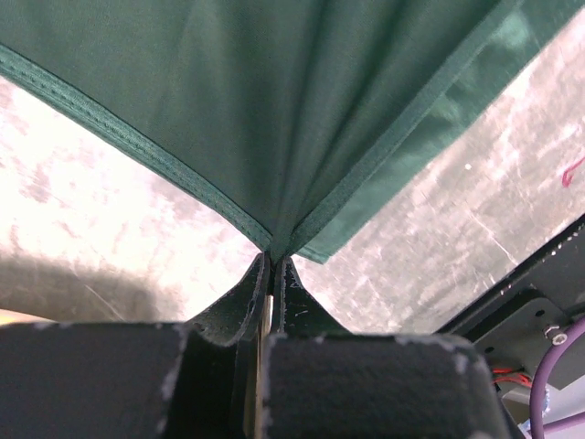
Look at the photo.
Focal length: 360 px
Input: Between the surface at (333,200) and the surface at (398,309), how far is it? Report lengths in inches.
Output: around 4.0 inches
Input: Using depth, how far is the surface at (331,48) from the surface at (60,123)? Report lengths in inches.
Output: around 4.8 inches
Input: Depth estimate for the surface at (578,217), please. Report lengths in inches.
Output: around 8.1 inches
